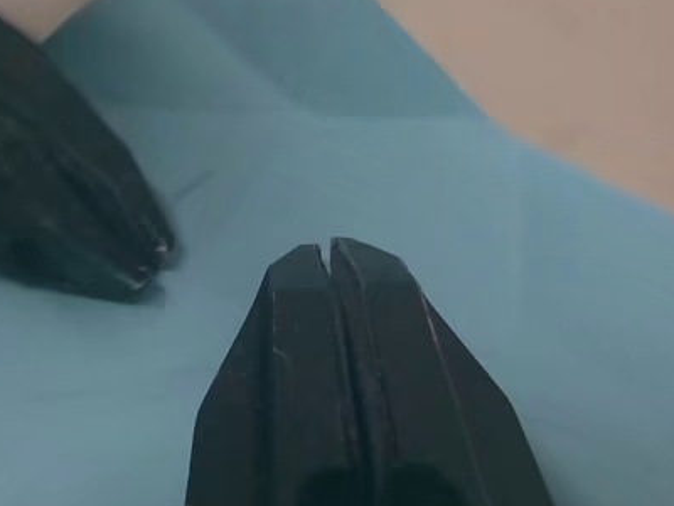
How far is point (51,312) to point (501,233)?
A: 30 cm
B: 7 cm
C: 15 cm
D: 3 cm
B: 7 cm
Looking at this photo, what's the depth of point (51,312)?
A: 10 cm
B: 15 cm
A: 10 cm
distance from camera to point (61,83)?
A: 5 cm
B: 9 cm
B: 9 cm
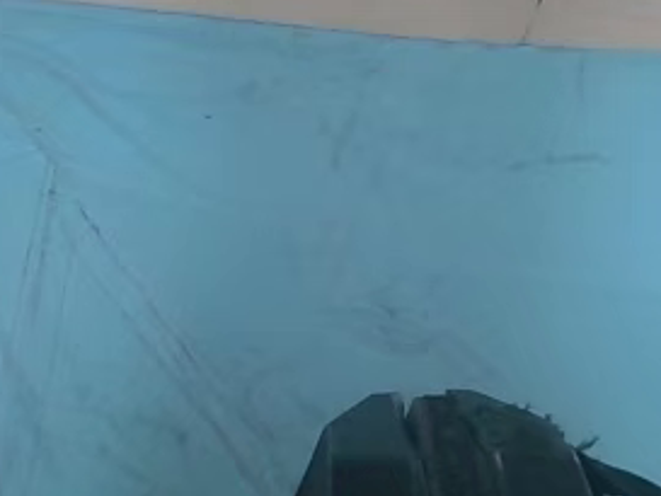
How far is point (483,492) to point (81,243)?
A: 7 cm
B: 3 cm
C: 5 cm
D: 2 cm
A: 7 cm
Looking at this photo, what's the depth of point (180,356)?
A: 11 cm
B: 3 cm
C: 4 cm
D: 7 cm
A: 11 cm
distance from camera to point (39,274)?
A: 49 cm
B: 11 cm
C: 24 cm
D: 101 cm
B: 11 cm
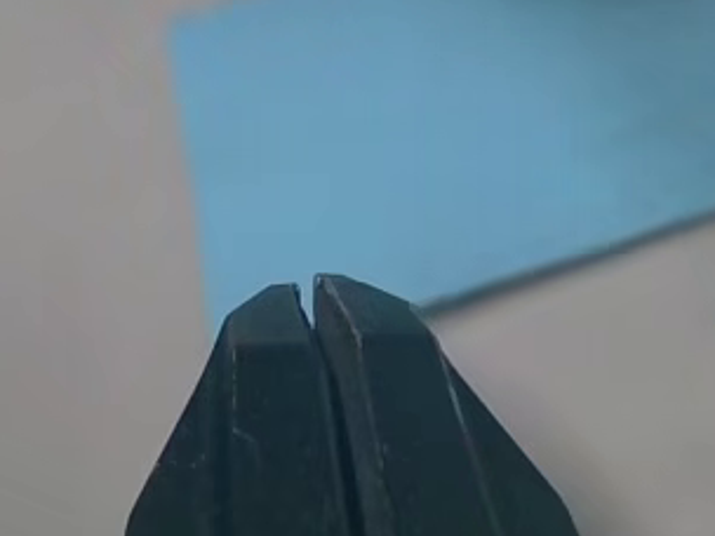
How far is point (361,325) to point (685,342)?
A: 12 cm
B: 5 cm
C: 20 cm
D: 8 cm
B: 5 cm
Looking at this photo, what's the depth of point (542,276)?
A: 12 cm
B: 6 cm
A: 12 cm
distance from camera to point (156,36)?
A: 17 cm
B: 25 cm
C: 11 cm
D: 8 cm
A: 17 cm
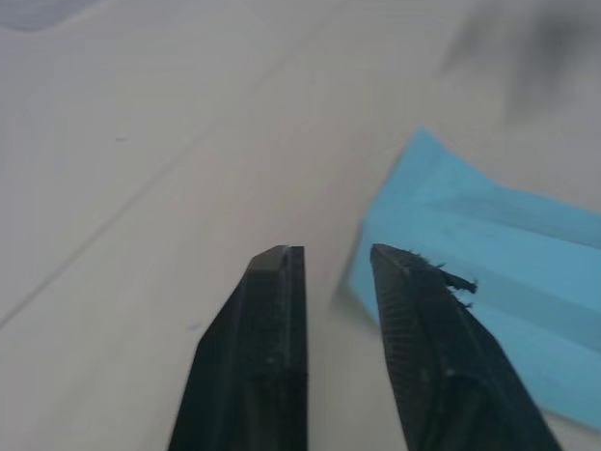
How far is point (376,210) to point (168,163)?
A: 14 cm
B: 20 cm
A: 14 cm
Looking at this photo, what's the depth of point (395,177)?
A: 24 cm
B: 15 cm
A: 24 cm
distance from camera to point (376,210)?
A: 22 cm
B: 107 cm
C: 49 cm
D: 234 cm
A: 22 cm
